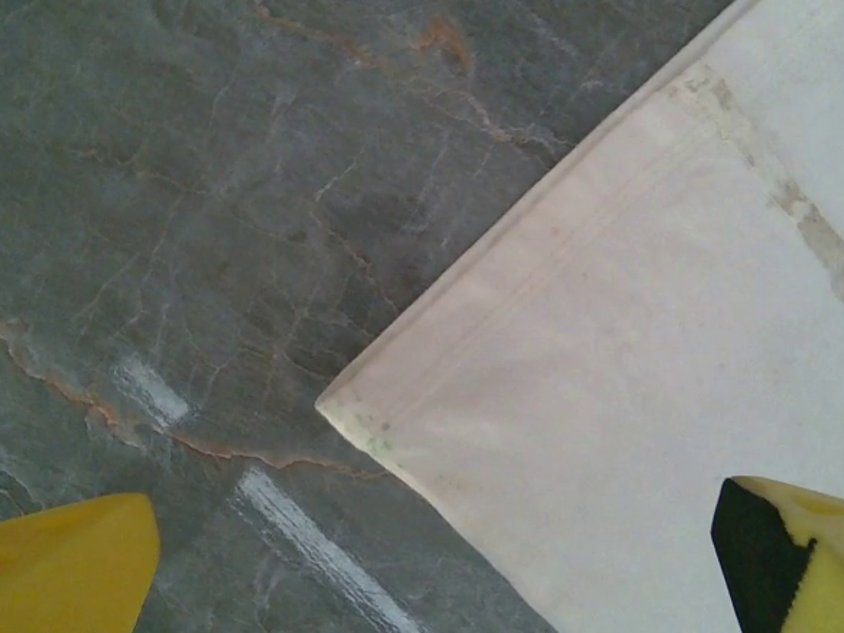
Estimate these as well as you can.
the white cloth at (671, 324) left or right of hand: Right
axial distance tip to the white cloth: 91 mm
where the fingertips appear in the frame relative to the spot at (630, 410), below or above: Below
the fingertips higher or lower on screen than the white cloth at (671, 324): Lower
